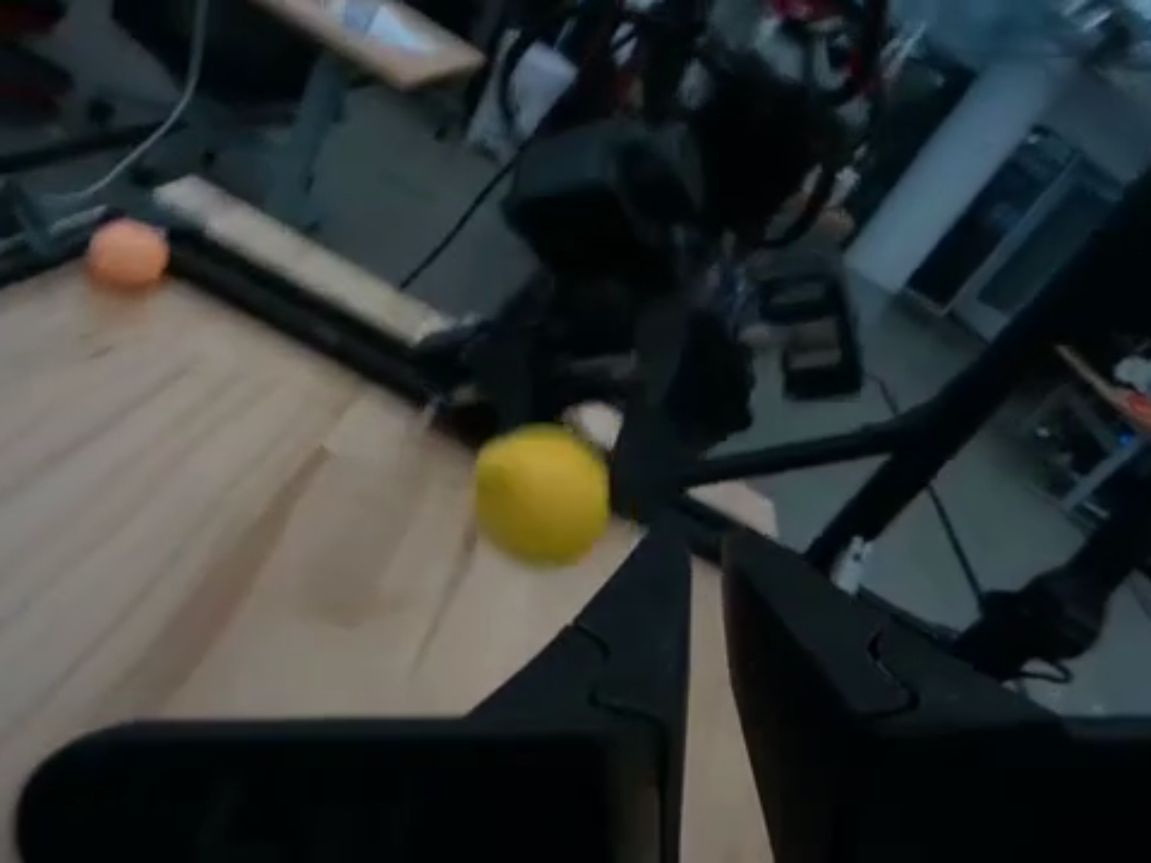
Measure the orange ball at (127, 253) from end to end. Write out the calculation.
Physical size ≈ 5.6 cm
Opposite edges: (127, 221), (127, 291)
Apparent size = 291 − 221 = 70 px
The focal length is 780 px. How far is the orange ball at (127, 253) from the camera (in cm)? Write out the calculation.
Distance from the camera = focal length × physical size / apparent size = 780 × 5.6 / 70 = 62.4 cm
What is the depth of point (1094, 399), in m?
4.70
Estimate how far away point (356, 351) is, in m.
0.72
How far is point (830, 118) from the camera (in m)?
0.31
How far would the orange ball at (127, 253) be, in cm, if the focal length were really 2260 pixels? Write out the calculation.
Distance from the camera = focal length × physical size / apparent size = 2260 × 5.6 / 70 = 180.8 cm
